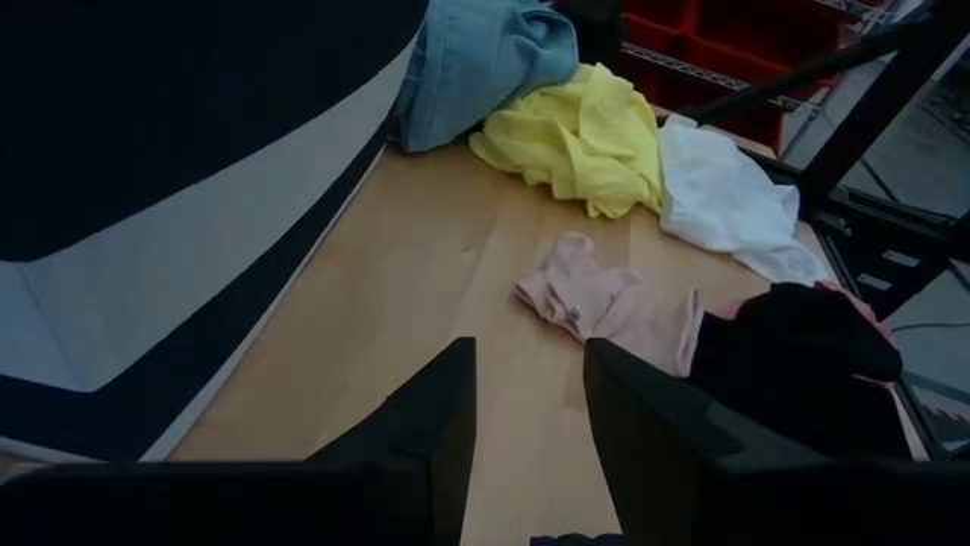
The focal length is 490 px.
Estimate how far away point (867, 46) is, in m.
0.551
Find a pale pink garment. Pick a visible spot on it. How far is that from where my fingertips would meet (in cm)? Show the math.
Where the fingertips would meet: at (534, 363), depth ≈ 11.0 cm
Pale pink garment: at (591, 298), depth ≈ 38.9 cm
Forward = object depth − fingertip depth = 38.9 − 11.0 = 27.9 cm
Right of the fingertips ≈ 7.1 cm
Down from the fingertips ≈ -0.3 cm
Total distance = √(forward² + right² + down²) = √(27.9² + 7.1² + (-0.3)²) = 28.8 cm
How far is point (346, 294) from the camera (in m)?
0.349
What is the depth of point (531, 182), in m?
0.514
